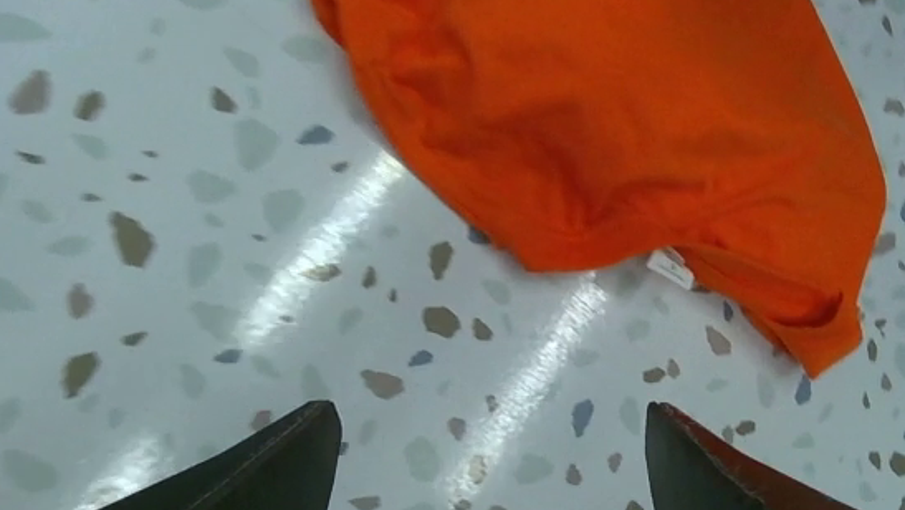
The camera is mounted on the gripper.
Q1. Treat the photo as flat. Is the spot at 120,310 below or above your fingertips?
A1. Above.

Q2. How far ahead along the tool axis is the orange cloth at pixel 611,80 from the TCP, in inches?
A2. 7.8in.

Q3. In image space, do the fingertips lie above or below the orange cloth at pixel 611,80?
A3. Below.

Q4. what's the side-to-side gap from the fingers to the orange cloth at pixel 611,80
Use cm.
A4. Right 5.0cm.

